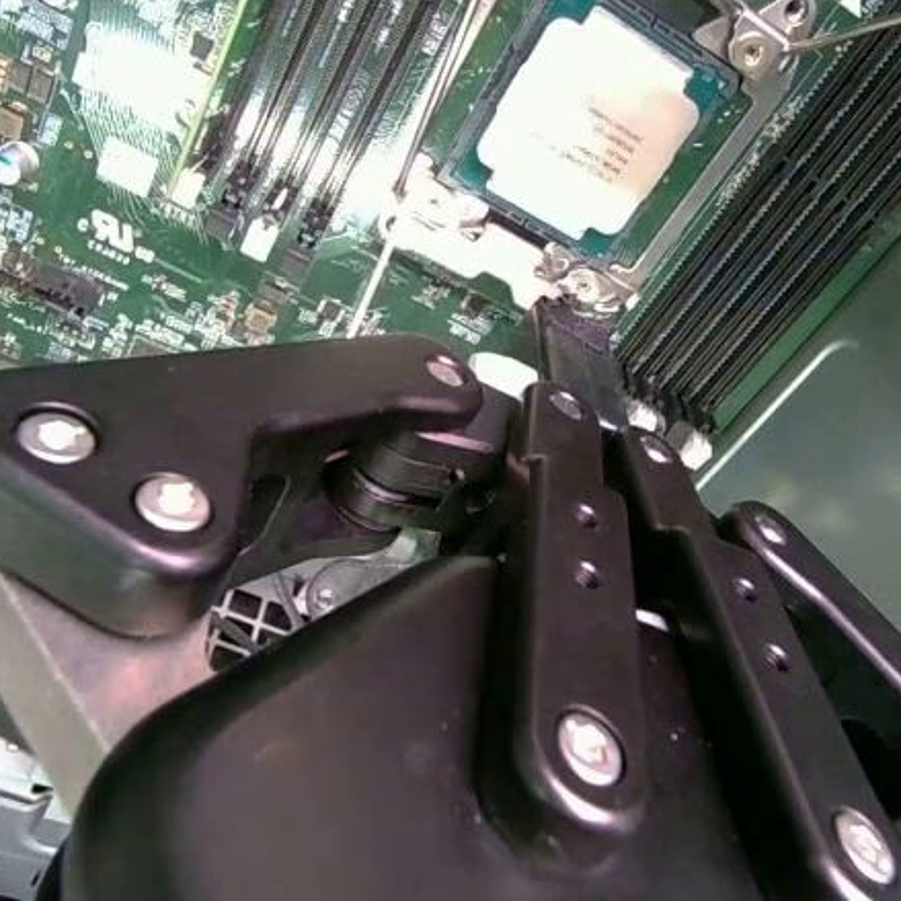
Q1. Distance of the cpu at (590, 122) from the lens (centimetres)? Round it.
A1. 19 cm, roughly.

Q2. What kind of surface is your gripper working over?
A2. Your gripper is over a green circuit board with electronic parts on it.

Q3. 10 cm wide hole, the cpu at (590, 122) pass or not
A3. yes

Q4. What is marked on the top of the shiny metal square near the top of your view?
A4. Small lines of printed text

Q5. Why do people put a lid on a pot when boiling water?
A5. A lid traps heat, so the water boils faster.

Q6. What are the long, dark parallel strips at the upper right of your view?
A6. Memory slots

